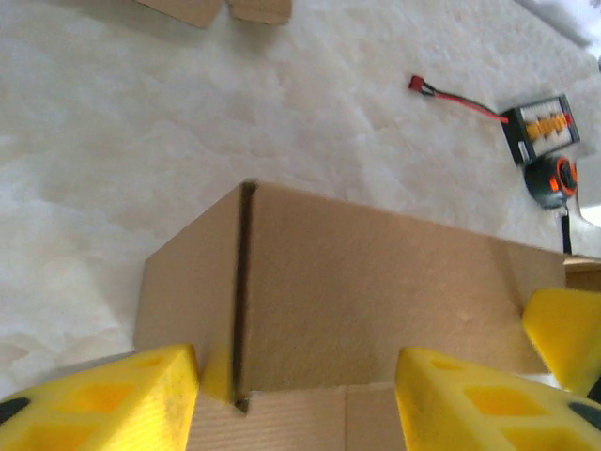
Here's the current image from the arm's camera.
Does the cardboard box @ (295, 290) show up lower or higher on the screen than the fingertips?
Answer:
higher
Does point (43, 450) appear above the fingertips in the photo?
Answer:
no
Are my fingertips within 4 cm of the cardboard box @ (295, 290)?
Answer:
yes
